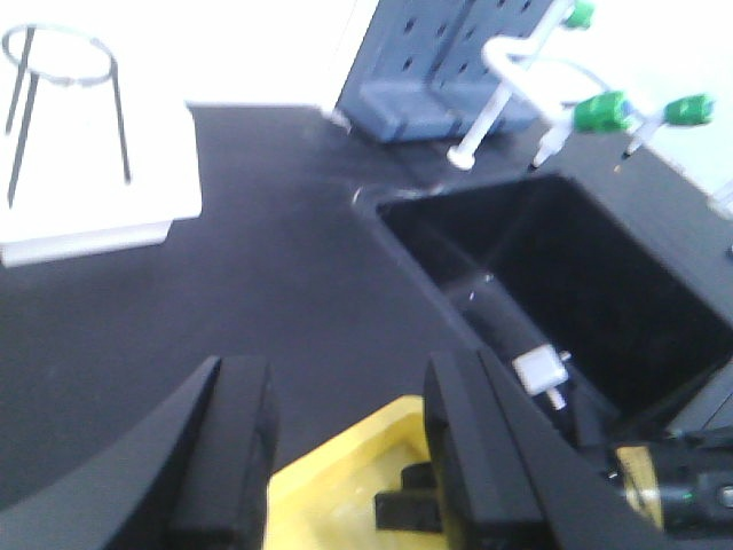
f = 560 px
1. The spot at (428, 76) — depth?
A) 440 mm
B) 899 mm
B) 899 mm
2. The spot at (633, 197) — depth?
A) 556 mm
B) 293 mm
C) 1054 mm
C) 1054 mm
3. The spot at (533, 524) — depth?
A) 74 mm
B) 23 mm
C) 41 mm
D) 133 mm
A) 74 mm
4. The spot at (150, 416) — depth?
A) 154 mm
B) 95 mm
B) 95 mm
